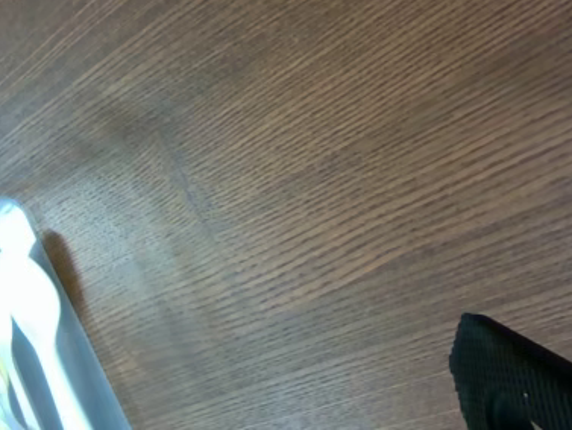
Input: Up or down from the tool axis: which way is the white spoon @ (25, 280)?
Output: Down
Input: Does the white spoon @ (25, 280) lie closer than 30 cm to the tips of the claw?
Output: Yes
